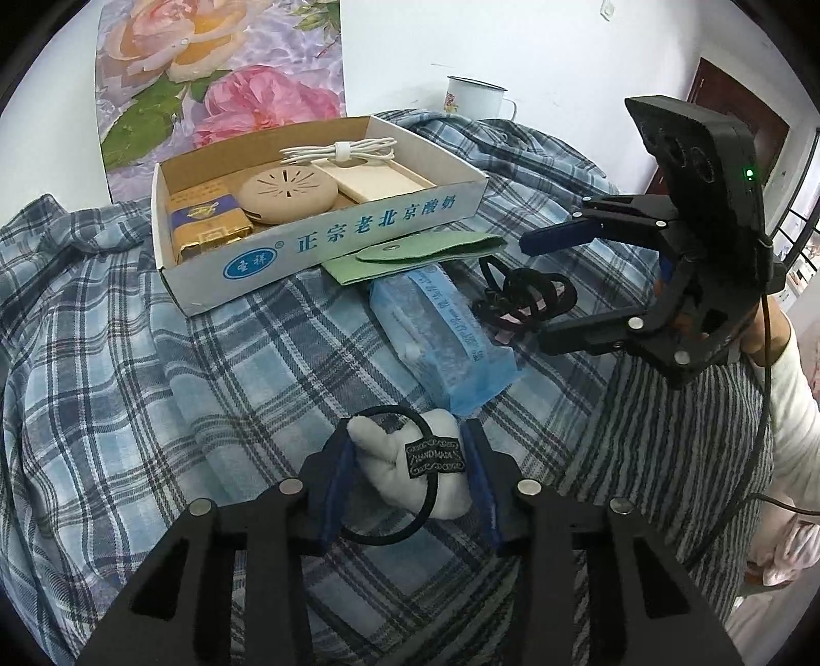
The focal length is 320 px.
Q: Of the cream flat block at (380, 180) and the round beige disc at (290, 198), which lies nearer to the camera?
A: the round beige disc
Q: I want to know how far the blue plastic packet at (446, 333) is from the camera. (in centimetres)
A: about 13.2 centimetres
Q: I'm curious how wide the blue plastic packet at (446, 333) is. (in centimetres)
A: about 3.9 centimetres
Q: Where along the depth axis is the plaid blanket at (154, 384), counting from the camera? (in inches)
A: about 4.9 inches
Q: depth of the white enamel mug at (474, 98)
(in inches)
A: about 15.3 inches
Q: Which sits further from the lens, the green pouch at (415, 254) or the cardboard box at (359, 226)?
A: the cardboard box
